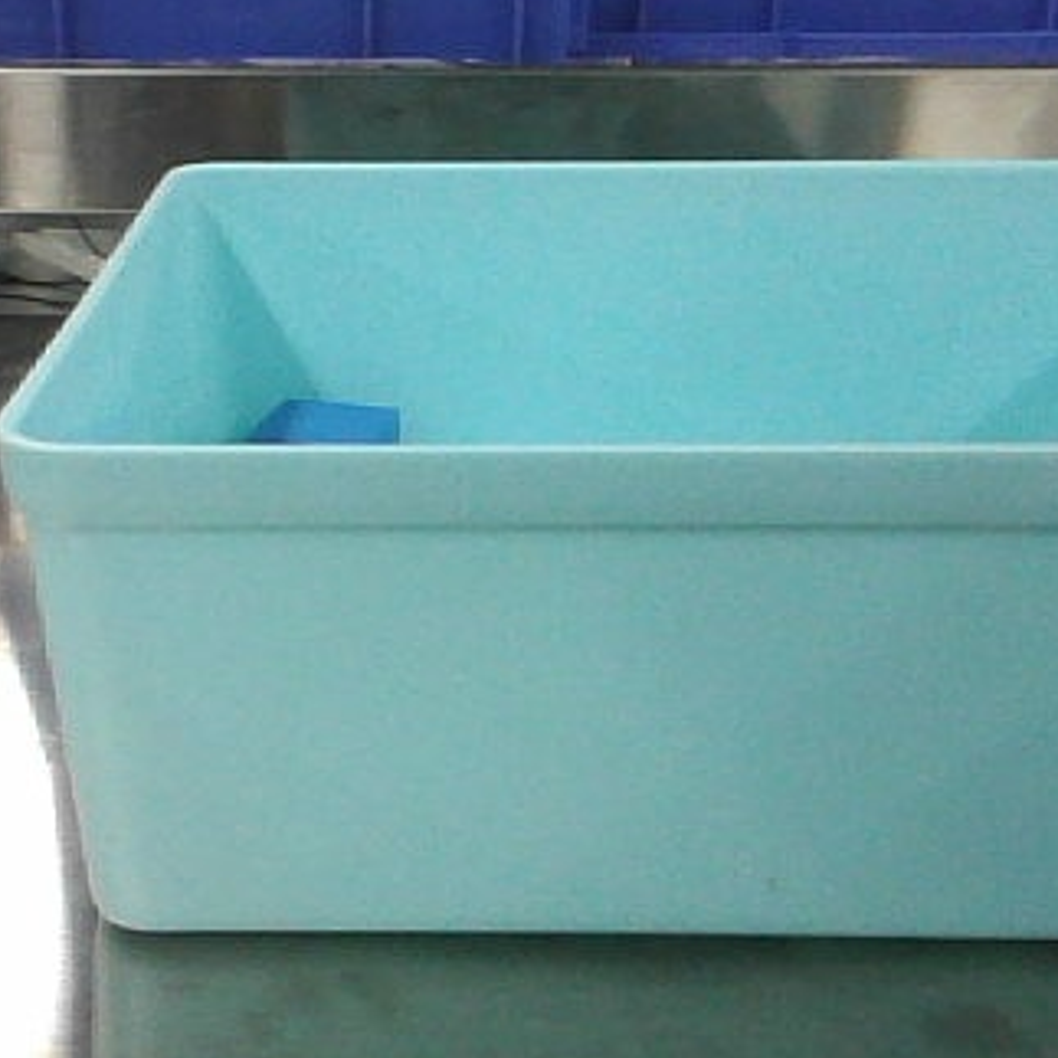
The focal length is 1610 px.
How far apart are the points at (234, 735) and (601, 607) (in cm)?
6.7
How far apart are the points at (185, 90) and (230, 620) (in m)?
0.43
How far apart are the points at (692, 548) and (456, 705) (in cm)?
4.9
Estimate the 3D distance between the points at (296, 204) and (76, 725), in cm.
23.8
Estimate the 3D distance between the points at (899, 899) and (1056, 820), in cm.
3.1
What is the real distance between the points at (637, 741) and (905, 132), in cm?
45.5
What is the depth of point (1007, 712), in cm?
27.8
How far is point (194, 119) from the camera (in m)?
0.65
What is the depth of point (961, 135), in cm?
65.6
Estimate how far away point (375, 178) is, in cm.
47.3
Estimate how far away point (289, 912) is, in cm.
29.6
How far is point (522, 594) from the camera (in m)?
0.27
